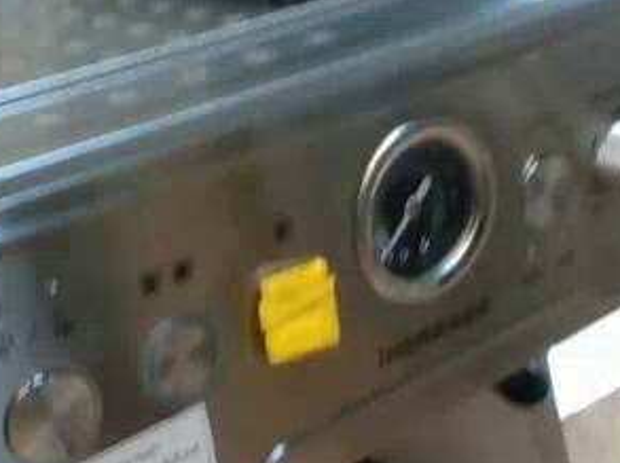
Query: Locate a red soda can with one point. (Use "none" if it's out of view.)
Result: none
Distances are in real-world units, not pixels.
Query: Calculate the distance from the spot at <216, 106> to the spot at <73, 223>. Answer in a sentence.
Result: The straight-line distance between the spot at <216, 106> and the spot at <73, 223> is 1.6 inches.
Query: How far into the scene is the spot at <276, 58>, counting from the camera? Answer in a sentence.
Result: Looking through the camera, the spot at <276, 58> is about 11.6 inches away.
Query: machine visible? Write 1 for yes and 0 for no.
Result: 1
